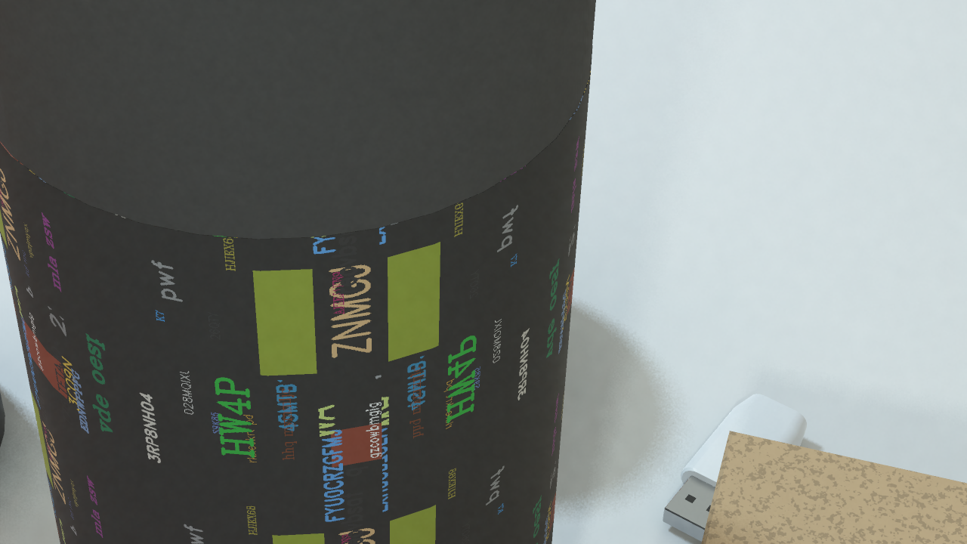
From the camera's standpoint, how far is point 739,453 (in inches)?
13.32

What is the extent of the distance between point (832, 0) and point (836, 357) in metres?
0.157

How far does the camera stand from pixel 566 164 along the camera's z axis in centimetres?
25.5

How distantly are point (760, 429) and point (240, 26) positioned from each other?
230 millimetres

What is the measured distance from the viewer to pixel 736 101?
516mm

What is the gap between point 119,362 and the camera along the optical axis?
251 millimetres

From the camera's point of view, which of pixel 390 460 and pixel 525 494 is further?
pixel 525 494

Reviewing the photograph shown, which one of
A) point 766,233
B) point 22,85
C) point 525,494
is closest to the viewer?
point 22,85

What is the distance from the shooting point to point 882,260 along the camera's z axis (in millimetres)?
467

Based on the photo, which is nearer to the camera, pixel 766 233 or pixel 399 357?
pixel 399 357

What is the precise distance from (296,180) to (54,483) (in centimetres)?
9.4

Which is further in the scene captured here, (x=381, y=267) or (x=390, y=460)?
(x=390, y=460)

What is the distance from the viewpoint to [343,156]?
0.731 feet

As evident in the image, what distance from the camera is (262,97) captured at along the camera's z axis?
215 millimetres

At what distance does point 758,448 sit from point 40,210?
0.153 metres

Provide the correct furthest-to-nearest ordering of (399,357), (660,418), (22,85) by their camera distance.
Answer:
(660,418), (399,357), (22,85)

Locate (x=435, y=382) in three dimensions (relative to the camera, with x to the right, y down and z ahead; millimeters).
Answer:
(-7, 15, 255)

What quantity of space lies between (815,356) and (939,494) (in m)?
0.109

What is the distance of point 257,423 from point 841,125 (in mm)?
295

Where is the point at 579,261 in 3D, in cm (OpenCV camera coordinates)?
(2.4, -0.3, 46.3)

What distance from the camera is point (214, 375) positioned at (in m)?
0.246

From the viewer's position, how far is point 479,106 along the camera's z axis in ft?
0.747

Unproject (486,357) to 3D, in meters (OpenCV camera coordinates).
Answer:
(0.000, 0.012, 0.260)
